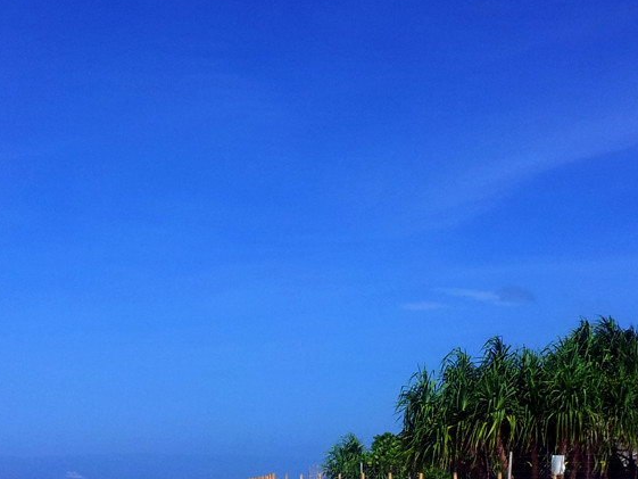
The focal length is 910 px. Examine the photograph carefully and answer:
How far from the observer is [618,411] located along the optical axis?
105 feet

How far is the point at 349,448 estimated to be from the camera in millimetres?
54814

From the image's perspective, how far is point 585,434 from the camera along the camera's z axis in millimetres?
31713

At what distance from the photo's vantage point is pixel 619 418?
31875mm

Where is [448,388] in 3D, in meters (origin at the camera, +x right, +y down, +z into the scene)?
(5.12, 5.95, 35.84)

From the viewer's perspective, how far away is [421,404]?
37088 millimetres

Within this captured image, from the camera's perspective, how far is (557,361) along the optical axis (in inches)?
1351

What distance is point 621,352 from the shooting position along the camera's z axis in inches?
1417

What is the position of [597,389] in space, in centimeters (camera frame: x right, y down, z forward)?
(988, 539, 3233)

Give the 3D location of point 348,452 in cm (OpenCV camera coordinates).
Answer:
(179, 1298, 5449)

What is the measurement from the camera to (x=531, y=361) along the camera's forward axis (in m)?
34.5

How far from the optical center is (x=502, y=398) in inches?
1282
